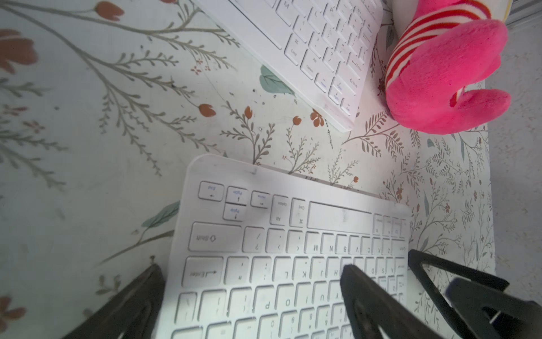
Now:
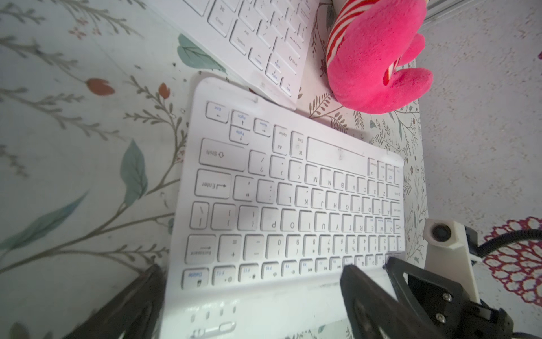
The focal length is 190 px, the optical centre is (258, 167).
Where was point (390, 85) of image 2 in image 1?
[458, 107]
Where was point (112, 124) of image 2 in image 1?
[212, 139]
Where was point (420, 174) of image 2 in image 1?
[486, 200]
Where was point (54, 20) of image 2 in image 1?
[183, 61]
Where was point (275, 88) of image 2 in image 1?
[336, 108]
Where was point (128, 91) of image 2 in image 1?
[224, 113]
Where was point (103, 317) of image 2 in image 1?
on the gripper
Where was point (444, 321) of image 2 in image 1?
out of view
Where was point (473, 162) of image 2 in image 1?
out of view
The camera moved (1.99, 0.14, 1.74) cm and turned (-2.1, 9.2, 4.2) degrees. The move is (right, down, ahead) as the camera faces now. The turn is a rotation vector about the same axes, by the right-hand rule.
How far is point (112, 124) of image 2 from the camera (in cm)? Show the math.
Same point in image 1: (212, 139)
Lens distortion: small
Corrected for the turn = (212, 139) rotated by (2.1, -9.2, -4.2) degrees = (175, 135)
Shift in x = 175 - 112 = 63 px
Pixels from centre = 175 - 258 = -83 px
Depth = (focal length * move right - pixels from centre * move ahead) / shift = (190 * 1.99 - (-83) * 1.74) / 63 = (378.1 - (-144.42)) / 63 = 522.52 / 63 = 8.3 cm
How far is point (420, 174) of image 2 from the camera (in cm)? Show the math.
Same point in image 1: (486, 200)
Lens distortion: small
Corrected for the turn = (486, 200) rotated by (2.1, -9.2, -4.2) degrees = (424, 175)
Shift in x = 424 - 420 = 4 px, too small to triangulate
Estimated depth: about 36.8 cm
